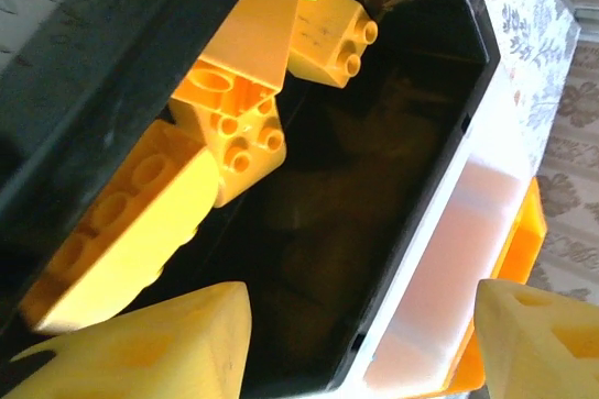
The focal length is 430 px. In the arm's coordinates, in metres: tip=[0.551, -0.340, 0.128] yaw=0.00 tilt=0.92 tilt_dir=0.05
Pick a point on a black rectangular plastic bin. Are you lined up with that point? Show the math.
Black rectangular plastic bin: at (363, 198)
Spot straight below the gripper: (188, 204)
Offset right in the image ≈ 0.059 m
Offset up in the image ≈ -0.019 m
Image right, in the arm's axes = (cos(yaw), sin(yaw)) = (cos(0.00), sin(0.00)) = (1.000, 0.000)
Image up, in the arm's axes = (-sin(yaw), cos(yaw)) = (0.000, 1.000)
Move = offset right × image right + offset up × image up = 0.059 × (1.000, 0.000) + (-0.019) × (0.000, 1.000) = (0.059, -0.019) m
New position = tip + move = (0.551, -0.340) + (0.059, -0.019) = (0.610, -0.359) m
Length of the move = √(0.059² + (-0.019)²) = 0.062 m
Lined up (within 0.02 m)? 0.062 ≥ 0.02, so no
